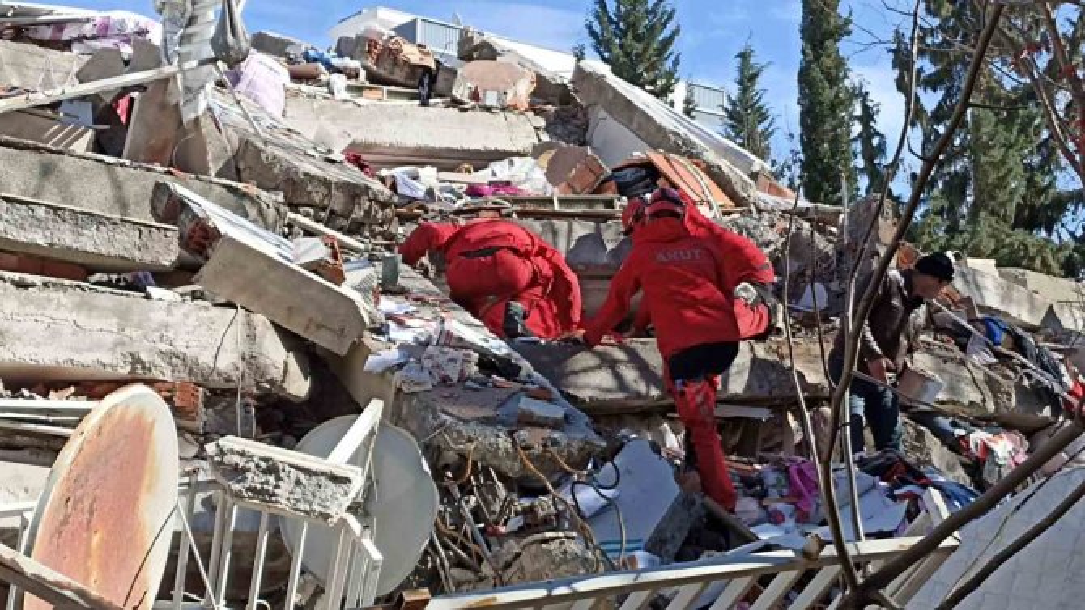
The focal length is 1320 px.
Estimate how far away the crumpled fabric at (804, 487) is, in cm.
659.0
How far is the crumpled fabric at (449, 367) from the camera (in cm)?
635.5
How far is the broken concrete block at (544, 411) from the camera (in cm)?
606.6
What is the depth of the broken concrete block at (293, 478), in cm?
287.9
